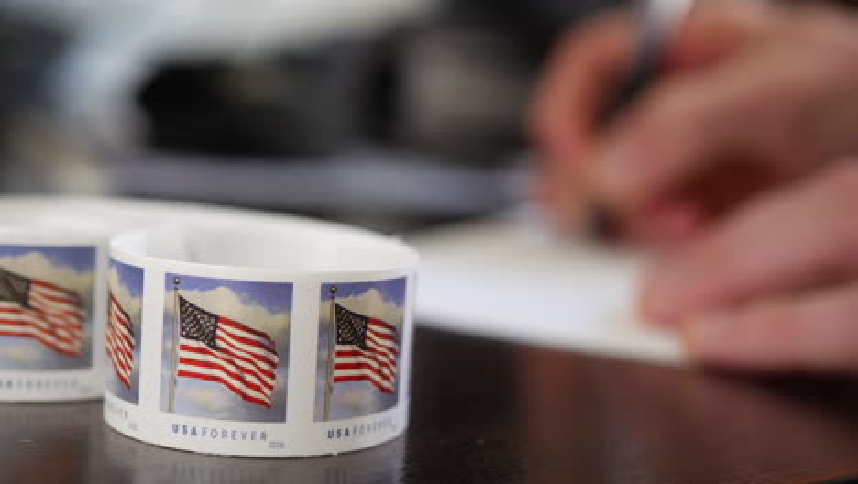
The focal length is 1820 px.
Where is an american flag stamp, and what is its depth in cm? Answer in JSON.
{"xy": [226, 349], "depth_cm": 26.0}
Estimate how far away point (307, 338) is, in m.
0.26
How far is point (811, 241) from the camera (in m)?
0.35
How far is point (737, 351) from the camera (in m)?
0.34
